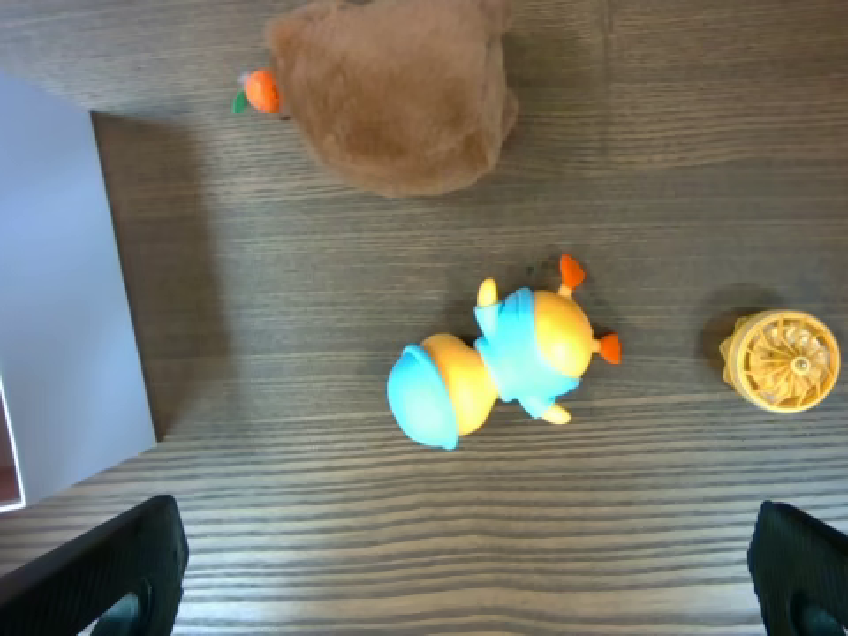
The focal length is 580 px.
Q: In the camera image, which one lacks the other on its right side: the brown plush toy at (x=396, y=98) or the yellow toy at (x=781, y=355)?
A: The yellow toy
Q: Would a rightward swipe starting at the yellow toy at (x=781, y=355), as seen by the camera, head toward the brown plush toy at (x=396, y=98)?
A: No
